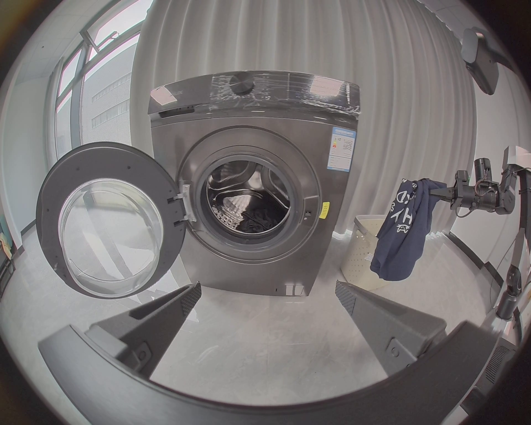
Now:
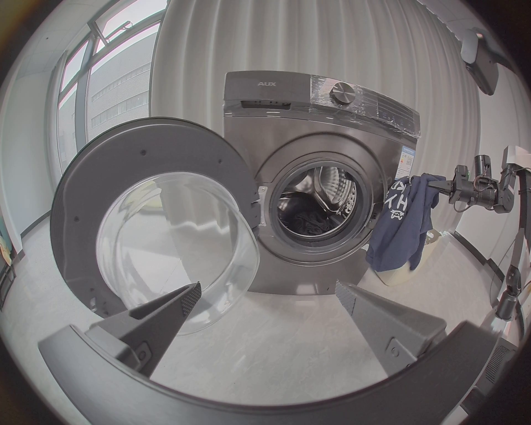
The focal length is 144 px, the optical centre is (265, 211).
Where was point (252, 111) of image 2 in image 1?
[168, 119]
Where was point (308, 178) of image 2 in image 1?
[257, 174]
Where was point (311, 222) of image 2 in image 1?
[255, 220]
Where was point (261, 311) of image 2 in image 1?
[209, 305]
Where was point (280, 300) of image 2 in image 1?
[230, 296]
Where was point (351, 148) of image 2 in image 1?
[262, 138]
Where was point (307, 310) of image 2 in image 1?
[255, 309]
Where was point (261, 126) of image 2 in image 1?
[176, 131]
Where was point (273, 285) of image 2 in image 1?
[220, 280]
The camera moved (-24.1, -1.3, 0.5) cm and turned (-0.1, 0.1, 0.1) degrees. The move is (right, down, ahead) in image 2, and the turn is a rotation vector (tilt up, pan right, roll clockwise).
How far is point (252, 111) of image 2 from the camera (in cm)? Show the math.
Match in image 1: (168, 119)
Lens distortion: too large to triangulate
Depth ≈ 30.7 cm
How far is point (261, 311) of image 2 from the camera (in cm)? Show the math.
Match in image 1: (209, 305)
Lens distortion: too large to triangulate
Depth ≈ 56.1 cm
